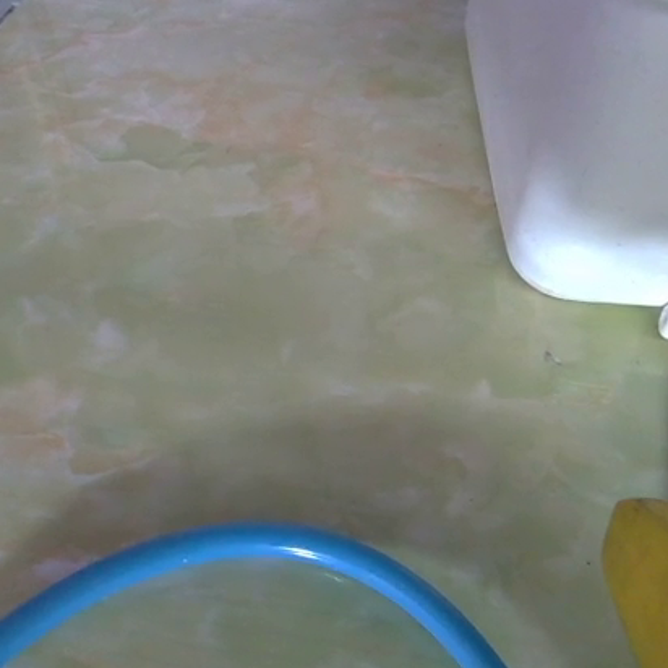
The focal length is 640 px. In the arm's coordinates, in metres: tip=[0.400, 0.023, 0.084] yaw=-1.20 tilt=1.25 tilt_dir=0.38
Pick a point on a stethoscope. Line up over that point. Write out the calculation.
Stethoscope: pixel (247, 552)
Spot straight below the gripper: (287, 625)
Gap right in the image ≈ -0.009 m
Gap up in the image ≈ 0.014 m
Image right, in the arm's axes = (cos(yaw), sin(yaw)) = (cos(-1.20), sin(-1.20)) = (0.362, -0.932)
Image up, in the arm's axes = (-sin(yaw), cos(yaw)) = (0.932, 0.362)
Move = gap right · image right + gap up · image up = -0.009 · (0.362, -0.932) + 0.014 · (0.932, 0.362) = (0.010, 0.013) m
Goal = tip + move = (0.400, 0.023) + (0.010, 0.013) = (0.410, 0.036) m
Length of the move = √(0.010² + 0.013²) = 0.016 m
Lined up before the move (within 0.02 m)? 0.016 < 0.02, so yes
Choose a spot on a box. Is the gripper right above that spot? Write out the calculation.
Box: pixel (636, 98)
Spot straight below the gripper: (287, 625)
Gap right in the image ≈ 0.078 m
Gap up in the image ≈ 0.089 m
Image right, in the arm's axes = (cos(yaw), sin(yaw)) = (cos(-1.20), sin(-1.20)) = (0.362, -0.932)
Image up, in the arm's axes = (-sin(yaw), cos(yaw)) = (0.932, 0.362)
Move = gap right · image right + gap up · image up = 0.078 · (0.362, -0.932) + 0.089 · (0.932, 0.362) = (0.111, -0.040) m
Goal = tip + move = (0.400, 0.023) + (0.111, -0.040) = (0.511, -0.017) m
Length of the move = √(0.111² + (-0.040)²) = 0.118 m
Lined up (within 0.02 m)? 0.118 ≥ 0.02, so no
